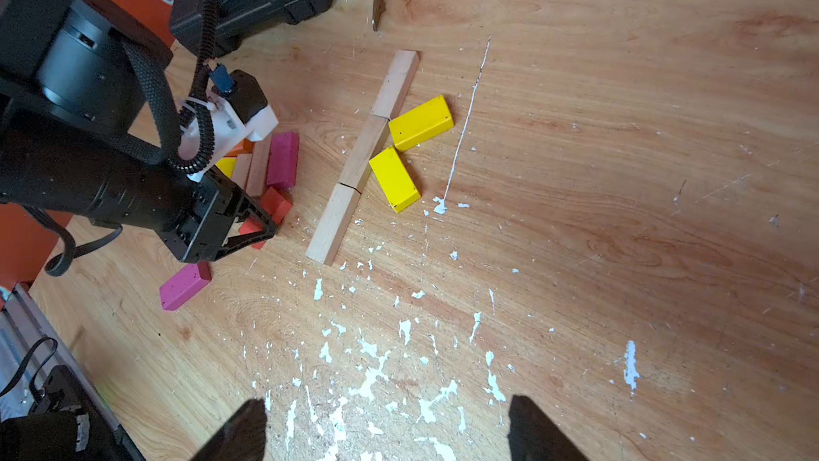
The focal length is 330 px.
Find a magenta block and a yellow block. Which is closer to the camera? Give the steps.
Magenta block: pixel (286, 143), depth ≈ 38.2 cm
Yellow block: pixel (419, 125), depth ≈ 32.0 cm
Comparison: 32.0 < 38.2
Closer to the camera: yellow block
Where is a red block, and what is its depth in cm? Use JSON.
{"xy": [273, 202], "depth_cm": 36.3}
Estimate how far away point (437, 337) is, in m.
0.271
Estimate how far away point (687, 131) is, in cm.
24.7
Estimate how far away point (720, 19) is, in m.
0.261
